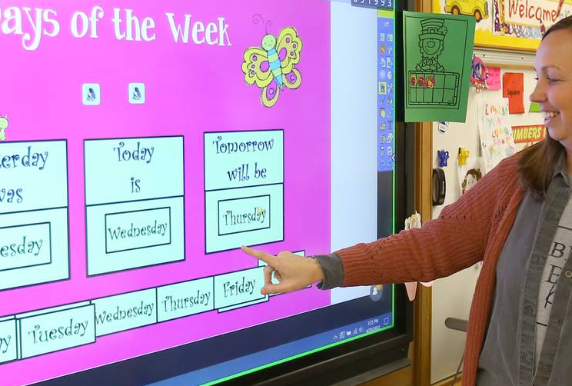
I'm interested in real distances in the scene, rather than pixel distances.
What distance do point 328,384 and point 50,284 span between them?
763mm

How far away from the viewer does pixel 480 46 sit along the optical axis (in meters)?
2.73

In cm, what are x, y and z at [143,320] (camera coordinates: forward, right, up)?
(154, -26, -23)

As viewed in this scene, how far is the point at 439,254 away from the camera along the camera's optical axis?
63.3 inches

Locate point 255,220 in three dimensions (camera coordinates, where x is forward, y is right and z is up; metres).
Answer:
(1.75, -0.06, -0.06)

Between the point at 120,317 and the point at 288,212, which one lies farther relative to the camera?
the point at 288,212

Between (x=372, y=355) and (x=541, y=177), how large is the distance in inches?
28.6

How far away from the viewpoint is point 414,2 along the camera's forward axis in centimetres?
218

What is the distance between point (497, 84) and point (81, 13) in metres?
1.73

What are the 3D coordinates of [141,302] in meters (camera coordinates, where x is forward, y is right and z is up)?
(1.54, -0.26, -0.20)

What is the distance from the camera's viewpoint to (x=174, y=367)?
1.59m

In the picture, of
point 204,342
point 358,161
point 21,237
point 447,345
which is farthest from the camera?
point 447,345

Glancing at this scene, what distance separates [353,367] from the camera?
78.4 inches

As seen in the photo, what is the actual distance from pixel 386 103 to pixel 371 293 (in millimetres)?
457

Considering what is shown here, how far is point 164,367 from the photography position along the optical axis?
5.17ft

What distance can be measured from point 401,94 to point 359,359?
2.13ft

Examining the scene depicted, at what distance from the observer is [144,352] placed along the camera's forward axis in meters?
1.54

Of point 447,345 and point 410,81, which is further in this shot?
point 447,345

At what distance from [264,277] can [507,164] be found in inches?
20.0

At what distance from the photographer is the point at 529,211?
59.1 inches

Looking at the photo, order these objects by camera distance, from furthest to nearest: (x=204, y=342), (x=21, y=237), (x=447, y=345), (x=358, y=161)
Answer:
(x=447, y=345), (x=358, y=161), (x=204, y=342), (x=21, y=237)

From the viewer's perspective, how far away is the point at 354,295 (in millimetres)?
1999

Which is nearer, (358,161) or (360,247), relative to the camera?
(360,247)
